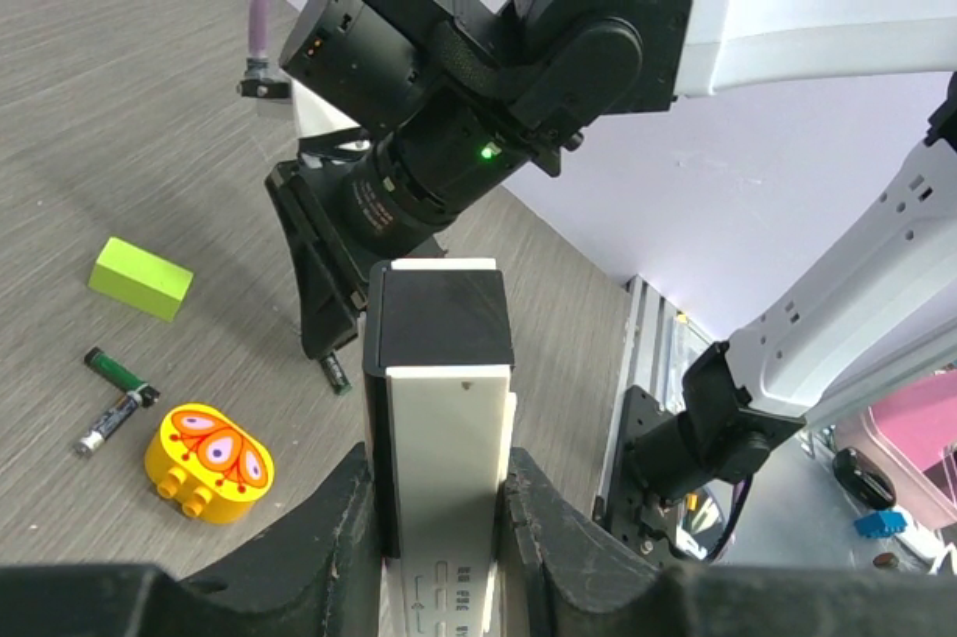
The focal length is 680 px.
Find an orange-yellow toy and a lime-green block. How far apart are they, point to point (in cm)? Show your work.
Orange-yellow toy: pixel (208, 463), depth ≈ 34.0 cm
Lime-green block: pixel (139, 279), depth ≈ 38.7 cm
Gap in the image plane ≈ 11.5 cm
Depth gap = 38.7 - 34.0 = 4.7 cm
Total distance = √(gap in the image plane² + depth gap²) = √(11.5² + 4.7²) = 12.4 cm
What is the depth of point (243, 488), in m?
0.345
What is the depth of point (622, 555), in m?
0.086
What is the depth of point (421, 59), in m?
0.289
